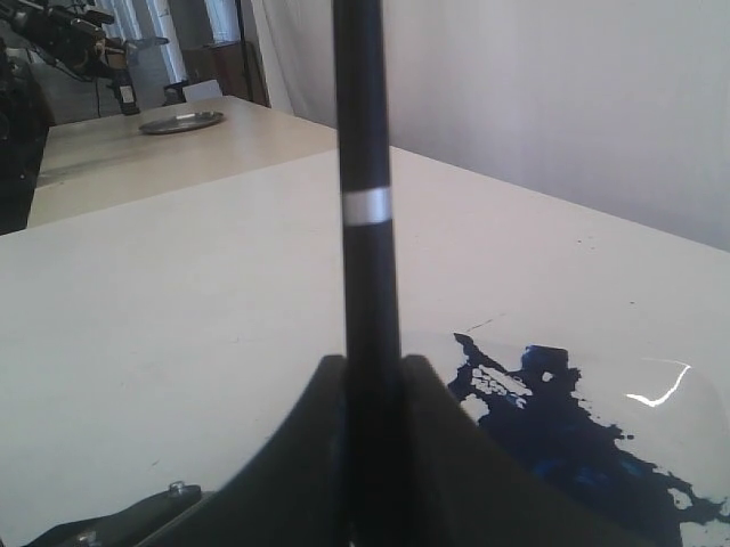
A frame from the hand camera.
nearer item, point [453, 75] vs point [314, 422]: point [314, 422]
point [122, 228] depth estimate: 89.9 centimeters
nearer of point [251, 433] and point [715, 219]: point [251, 433]
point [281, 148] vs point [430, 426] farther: point [281, 148]
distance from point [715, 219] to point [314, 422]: 64.7 centimeters
